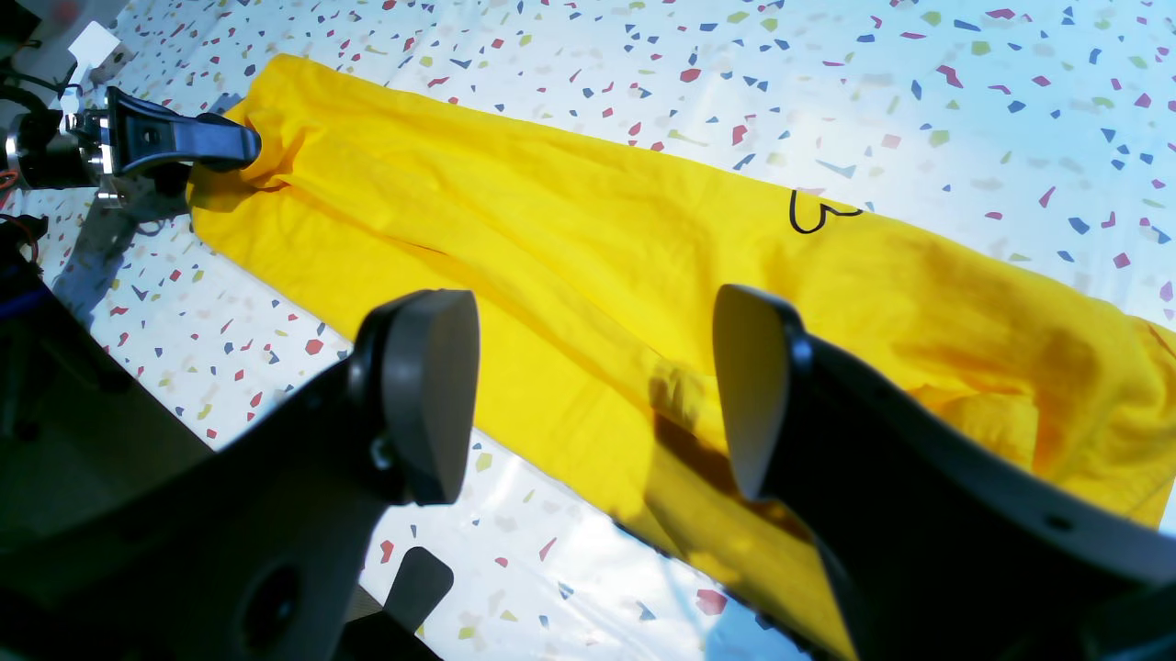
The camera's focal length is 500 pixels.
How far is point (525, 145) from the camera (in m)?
0.367
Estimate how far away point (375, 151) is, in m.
0.408
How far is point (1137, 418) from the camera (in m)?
0.222
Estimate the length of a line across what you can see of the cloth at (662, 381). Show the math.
Actual span: about 21.8 cm
Edges: (611, 515), (742, 177)
Span in pixels = sqrt((742 - 611)^2 + (515 - 177)^2) = 362 px
